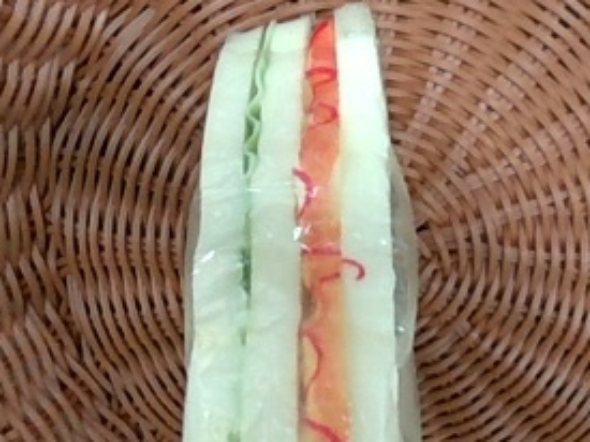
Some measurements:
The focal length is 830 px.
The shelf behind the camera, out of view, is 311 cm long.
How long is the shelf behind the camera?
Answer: The shelf behind the camera is 311 cm long.
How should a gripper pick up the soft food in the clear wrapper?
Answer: Grip it gently by its sides with light, even pressure so that it doesn't get squashed.
How far does the wrapped sandwich at x=303, y=305 sit from point x=174, y=421 (cm)?
Answer: ~12.4 centimetres.
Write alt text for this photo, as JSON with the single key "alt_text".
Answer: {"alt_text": "A layered sandwich with green and orange-red fillings, wrapped in clear plastic, lying on a brown woven surface."}
Between point x=174, y=421 and the wrapped sandwich at x=303, y=305, which is further from where the shot was taken?
Answer: Point x=174, y=421.
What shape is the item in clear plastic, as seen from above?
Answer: Long and narrow
